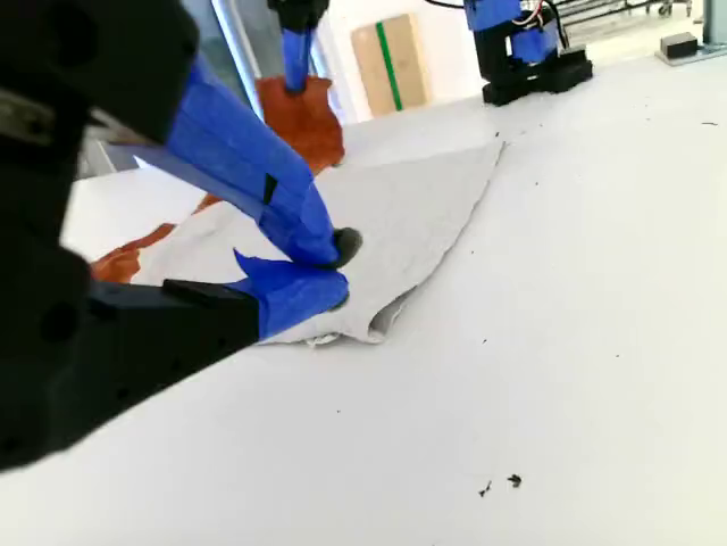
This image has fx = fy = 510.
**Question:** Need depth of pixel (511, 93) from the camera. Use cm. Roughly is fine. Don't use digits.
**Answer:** fifty-eight centimetres

